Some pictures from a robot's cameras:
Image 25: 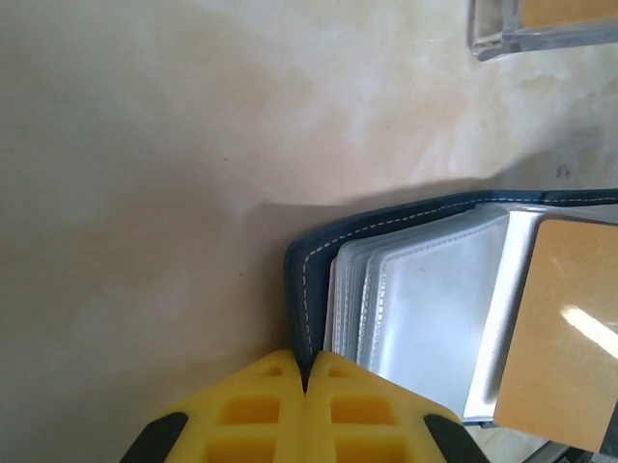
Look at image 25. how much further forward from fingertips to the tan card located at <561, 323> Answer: Approx. 3.0 centimetres.
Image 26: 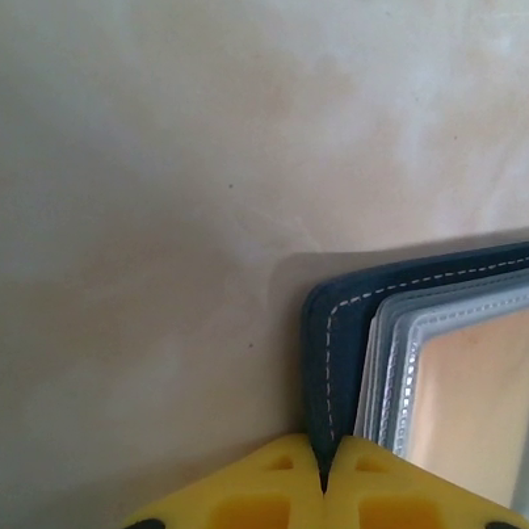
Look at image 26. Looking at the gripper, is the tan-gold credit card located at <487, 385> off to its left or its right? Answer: I'd say right.
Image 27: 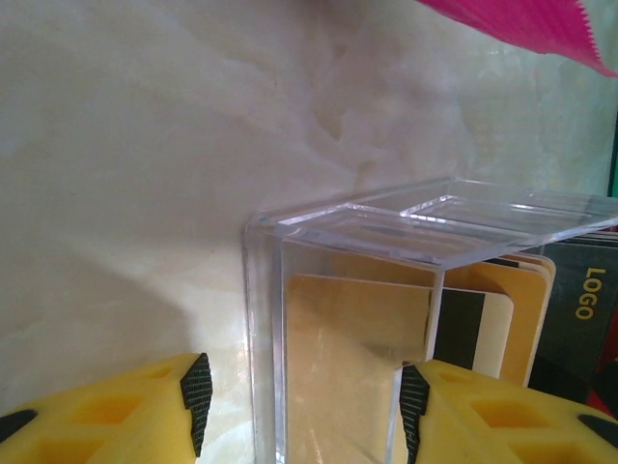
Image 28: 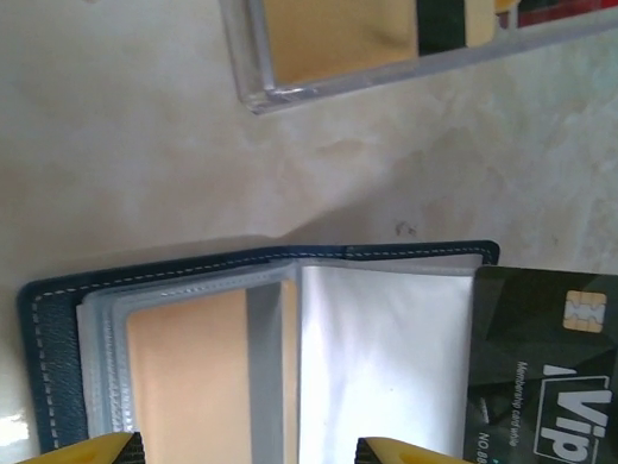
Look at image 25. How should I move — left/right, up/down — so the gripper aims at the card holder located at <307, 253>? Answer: Needs 0.0 centimetres right and 3.2 centimetres up to point at the card holder located at <307, 253>.
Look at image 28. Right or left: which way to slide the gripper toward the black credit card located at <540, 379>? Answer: The black credit card located at <540, 379>? right.
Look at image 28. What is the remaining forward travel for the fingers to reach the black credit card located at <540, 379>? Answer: The black credit card located at <540, 379>: 4.1 centimetres.
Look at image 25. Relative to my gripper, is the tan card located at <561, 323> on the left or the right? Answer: Right, judging by the image.
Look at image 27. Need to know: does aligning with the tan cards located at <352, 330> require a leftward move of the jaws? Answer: No.
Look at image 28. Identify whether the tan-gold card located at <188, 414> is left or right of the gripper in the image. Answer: My answer: left.
